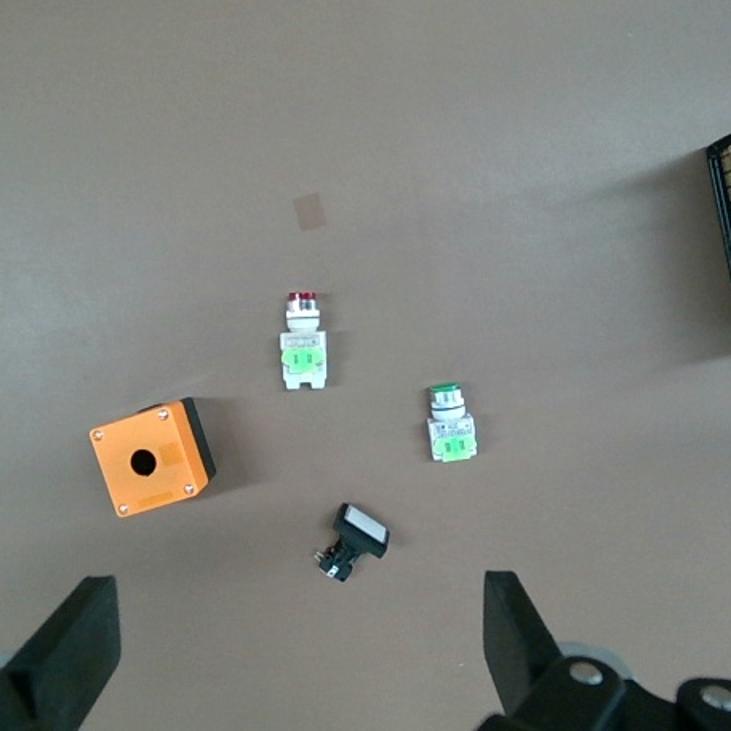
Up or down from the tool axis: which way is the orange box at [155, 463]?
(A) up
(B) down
B
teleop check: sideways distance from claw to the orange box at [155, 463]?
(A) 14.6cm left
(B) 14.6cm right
A
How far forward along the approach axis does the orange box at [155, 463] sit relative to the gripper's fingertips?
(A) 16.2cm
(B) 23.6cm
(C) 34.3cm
C
